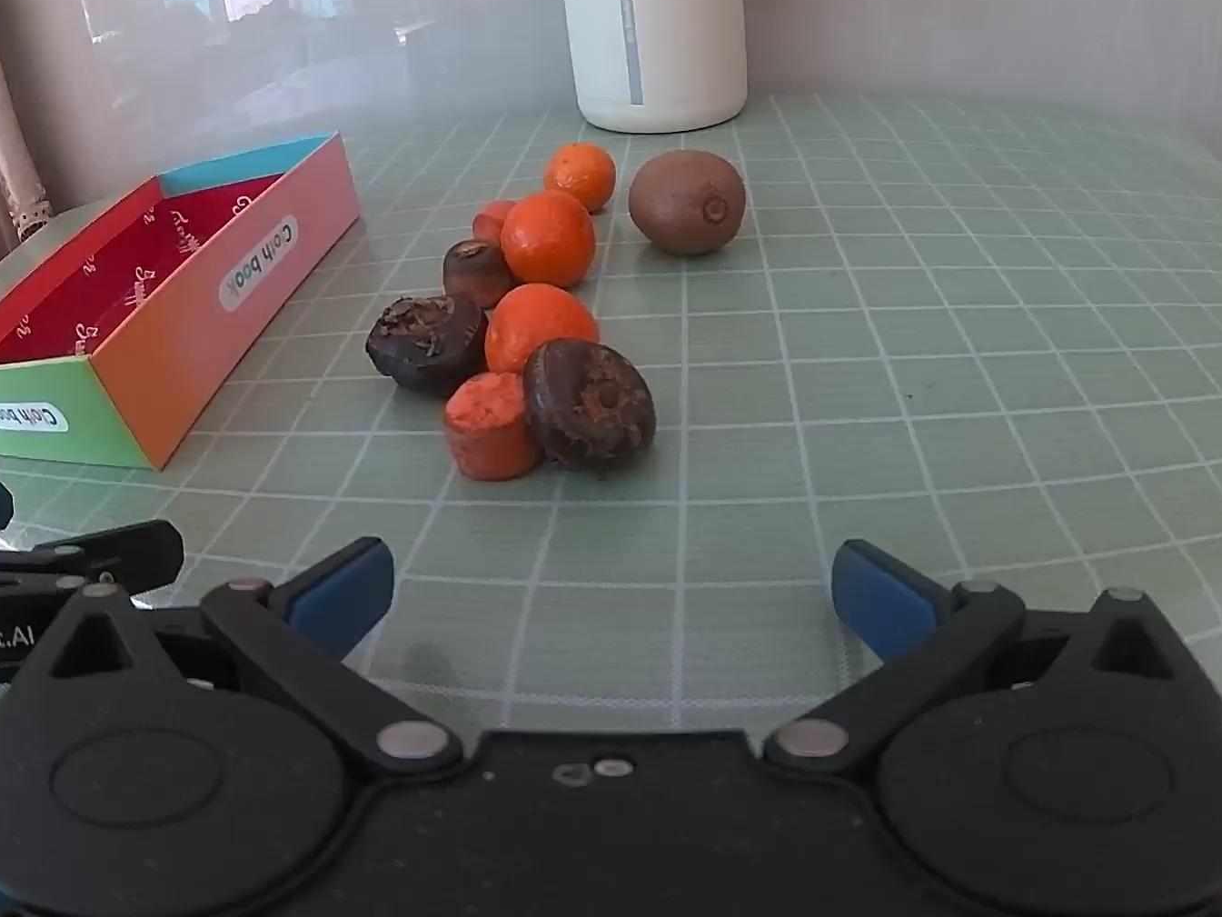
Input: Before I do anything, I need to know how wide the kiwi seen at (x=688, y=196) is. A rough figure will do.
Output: ~5 centimeters
